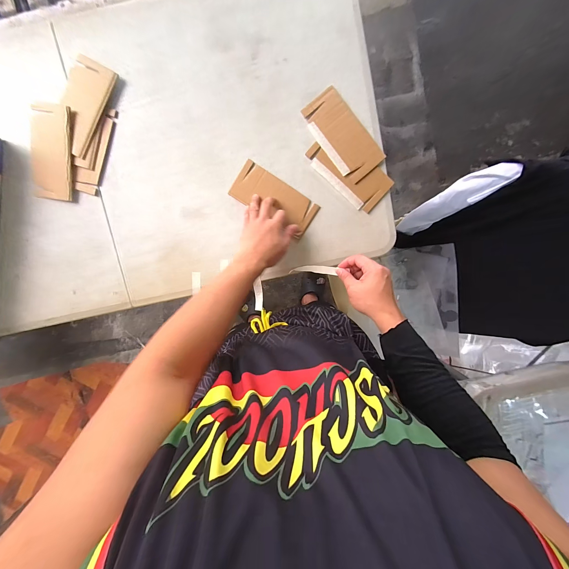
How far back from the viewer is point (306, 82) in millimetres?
502

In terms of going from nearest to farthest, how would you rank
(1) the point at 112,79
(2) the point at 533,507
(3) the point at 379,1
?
(2) the point at 533,507
(1) the point at 112,79
(3) the point at 379,1

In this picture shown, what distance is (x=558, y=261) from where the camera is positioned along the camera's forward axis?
0.609 m

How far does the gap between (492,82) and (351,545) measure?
6.487 ft

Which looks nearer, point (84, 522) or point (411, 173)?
point (84, 522)

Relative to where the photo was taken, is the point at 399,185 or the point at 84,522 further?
the point at 399,185

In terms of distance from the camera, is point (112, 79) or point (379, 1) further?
point (379, 1)

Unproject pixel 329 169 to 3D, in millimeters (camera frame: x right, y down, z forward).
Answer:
(93, -241, 512)

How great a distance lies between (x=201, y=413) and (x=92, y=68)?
2.235ft

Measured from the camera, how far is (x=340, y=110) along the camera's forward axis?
49.8cm

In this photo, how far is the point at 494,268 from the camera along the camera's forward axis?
0.742 meters

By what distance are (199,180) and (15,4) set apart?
5.910ft

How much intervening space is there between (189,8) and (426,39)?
4.308ft

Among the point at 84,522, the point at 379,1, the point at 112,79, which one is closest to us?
the point at 84,522

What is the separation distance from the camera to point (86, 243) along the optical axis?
1.788 ft

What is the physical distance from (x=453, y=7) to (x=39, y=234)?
1865mm

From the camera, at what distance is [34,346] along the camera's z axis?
1.516m

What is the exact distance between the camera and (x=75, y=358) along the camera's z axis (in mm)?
1410

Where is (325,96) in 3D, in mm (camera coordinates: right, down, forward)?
(83, -382, 497)

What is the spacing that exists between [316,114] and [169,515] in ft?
2.016

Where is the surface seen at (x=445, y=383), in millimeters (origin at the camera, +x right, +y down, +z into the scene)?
(227, 140, 343)

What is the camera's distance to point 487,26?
1.154m

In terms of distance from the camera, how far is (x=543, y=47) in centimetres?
124.7
